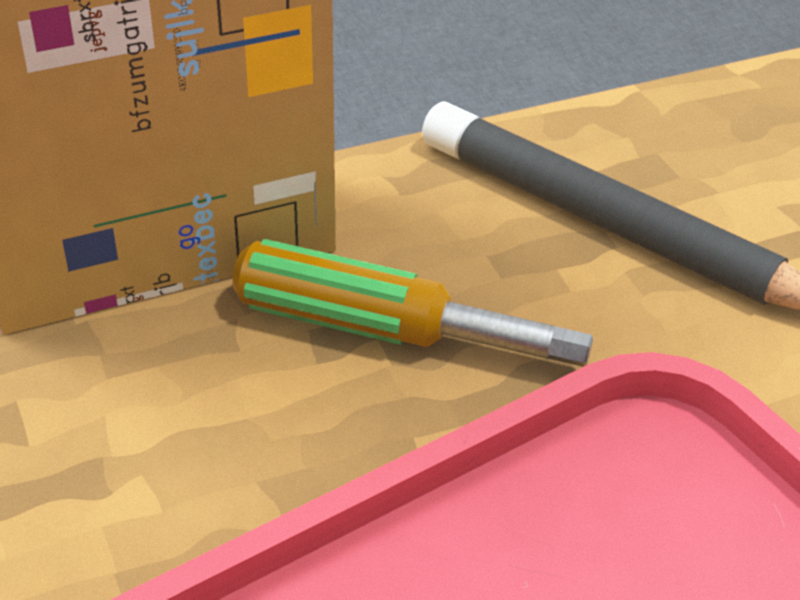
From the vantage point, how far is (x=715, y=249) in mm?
371

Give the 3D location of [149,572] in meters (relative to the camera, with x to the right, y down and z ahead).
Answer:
(-0.057, 0.062, 0.304)

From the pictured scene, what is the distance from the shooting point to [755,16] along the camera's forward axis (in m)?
1.987

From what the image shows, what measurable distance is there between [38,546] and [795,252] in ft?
0.742

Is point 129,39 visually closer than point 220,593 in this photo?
No

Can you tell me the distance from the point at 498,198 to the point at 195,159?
0.103 meters

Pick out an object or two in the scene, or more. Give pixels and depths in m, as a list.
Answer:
- screwdriver (385,303): 0.348 m

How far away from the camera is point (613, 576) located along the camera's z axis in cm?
30.2

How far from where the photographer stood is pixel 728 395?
331 mm

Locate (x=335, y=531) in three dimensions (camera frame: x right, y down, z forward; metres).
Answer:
(-0.015, 0.053, 0.305)

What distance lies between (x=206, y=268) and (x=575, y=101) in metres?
0.146

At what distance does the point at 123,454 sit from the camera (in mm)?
329

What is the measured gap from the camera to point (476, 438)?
1.046ft

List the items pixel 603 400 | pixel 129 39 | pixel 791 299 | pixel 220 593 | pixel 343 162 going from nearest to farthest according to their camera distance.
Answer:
pixel 220 593 → pixel 129 39 → pixel 603 400 → pixel 791 299 → pixel 343 162

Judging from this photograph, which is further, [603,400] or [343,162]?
[343,162]

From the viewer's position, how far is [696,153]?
425 millimetres

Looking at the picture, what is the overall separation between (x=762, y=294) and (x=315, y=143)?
0.421ft

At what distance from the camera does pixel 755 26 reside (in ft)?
6.451
